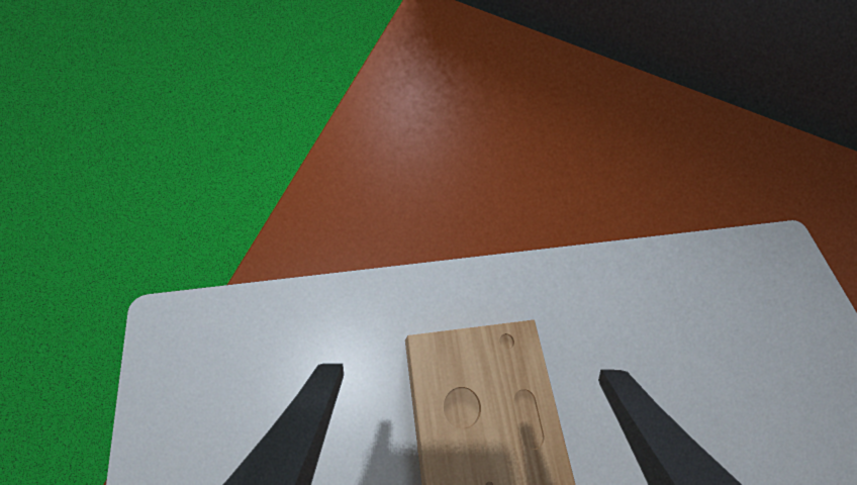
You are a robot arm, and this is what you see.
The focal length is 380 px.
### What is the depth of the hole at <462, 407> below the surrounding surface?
around 0.006 metres

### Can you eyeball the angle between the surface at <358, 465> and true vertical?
around 90 degrees

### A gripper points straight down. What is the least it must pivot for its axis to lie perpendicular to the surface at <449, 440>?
around 0 degrees

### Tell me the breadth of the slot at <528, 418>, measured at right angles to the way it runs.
around 0.018 metres

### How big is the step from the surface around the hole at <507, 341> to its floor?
around 0.004 metres

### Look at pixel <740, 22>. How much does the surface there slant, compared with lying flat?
around 90 degrees

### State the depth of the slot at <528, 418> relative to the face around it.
around 0.003 metres

